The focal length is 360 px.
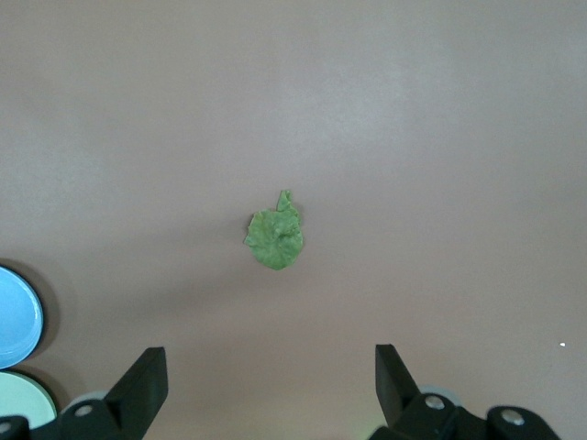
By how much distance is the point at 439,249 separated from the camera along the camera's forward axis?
2.051 ft

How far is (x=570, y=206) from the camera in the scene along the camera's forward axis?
24.15 inches

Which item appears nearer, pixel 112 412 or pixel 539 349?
pixel 112 412

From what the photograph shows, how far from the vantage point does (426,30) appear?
56.5cm

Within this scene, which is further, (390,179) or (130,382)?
(390,179)

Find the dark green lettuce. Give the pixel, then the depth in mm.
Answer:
(276, 238), 612 mm

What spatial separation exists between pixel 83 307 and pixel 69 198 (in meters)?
0.198

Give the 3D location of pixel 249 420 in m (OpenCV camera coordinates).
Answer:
(-0.090, 0.383, 0.678)

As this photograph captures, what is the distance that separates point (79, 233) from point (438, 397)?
0.660m

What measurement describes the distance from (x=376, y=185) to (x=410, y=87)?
0.169 metres

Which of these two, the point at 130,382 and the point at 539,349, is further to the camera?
the point at 539,349

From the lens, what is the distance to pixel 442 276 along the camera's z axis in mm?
633

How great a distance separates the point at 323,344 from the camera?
2.141 ft

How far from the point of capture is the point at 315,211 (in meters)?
0.612

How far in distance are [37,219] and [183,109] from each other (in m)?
0.322

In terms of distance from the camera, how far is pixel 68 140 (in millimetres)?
590

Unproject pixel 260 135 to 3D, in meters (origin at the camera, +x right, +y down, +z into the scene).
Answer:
(-0.059, -0.144, 0.591)

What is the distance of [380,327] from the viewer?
0.649 metres
